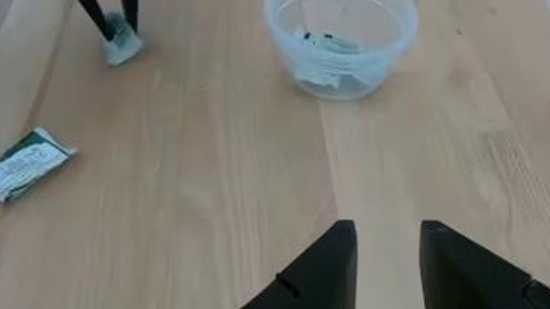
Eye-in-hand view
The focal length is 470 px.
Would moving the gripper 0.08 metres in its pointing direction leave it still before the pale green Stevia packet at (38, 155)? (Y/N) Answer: Y
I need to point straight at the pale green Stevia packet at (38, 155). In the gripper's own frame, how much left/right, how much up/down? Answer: left: 195 millimetres, down: 41 millimetres
